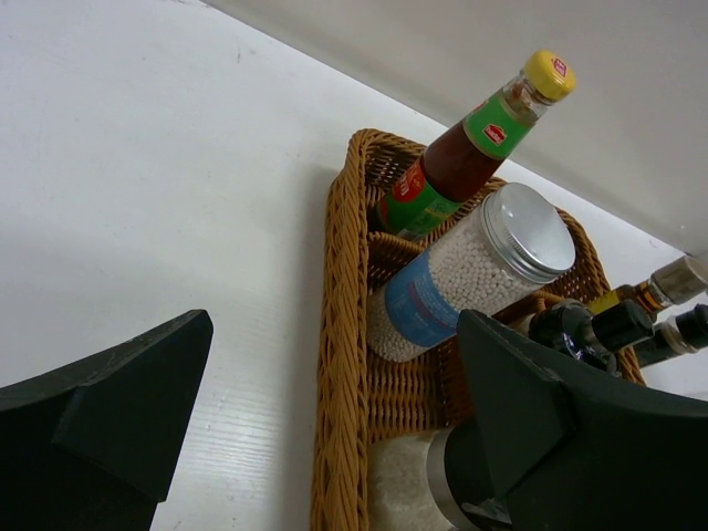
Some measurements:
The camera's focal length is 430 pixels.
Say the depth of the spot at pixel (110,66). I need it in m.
0.356 metres

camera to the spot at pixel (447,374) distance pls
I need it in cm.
33.3 centimetres

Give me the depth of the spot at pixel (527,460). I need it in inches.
3.6 inches

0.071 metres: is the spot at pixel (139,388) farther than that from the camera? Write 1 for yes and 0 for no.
1

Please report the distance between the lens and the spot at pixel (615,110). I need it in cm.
56.5 centimetres

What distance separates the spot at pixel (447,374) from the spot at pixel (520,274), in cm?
13.3 centimetres

